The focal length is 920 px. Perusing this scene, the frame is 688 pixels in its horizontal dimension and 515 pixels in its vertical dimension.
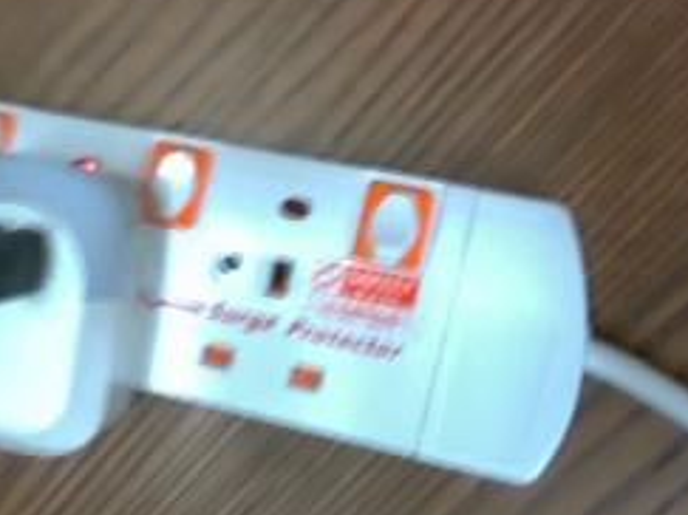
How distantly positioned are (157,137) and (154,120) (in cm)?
2.0

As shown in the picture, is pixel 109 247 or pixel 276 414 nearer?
pixel 109 247

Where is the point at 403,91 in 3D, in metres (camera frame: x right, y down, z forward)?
(0.013, -0.042, 0.249)

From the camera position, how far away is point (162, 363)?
22.8cm

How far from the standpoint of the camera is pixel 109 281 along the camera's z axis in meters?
0.20

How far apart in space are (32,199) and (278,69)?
0.275ft

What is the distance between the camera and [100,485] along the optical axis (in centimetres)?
25.6

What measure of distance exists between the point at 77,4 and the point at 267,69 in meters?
0.06

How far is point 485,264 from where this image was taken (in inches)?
8.87

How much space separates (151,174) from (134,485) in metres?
0.09

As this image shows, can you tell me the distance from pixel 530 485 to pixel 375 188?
8.8cm

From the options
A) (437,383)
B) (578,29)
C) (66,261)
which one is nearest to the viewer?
(66,261)

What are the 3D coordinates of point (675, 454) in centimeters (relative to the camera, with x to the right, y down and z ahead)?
(7.9, 4.9, 24.8)

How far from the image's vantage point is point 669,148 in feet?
0.81

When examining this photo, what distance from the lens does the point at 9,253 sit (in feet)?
0.61

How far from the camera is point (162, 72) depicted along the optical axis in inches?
9.89

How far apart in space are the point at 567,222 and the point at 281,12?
0.09 metres

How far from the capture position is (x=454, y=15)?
248mm

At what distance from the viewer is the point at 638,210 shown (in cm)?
24.7

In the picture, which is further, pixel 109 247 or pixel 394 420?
pixel 394 420

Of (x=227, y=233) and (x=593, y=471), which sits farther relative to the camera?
(x=593, y=471)

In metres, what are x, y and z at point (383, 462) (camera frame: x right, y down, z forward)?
(0.010, 0.055, 0.252)

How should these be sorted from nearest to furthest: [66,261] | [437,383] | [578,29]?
[66,261]
[437,383]
[578,29]
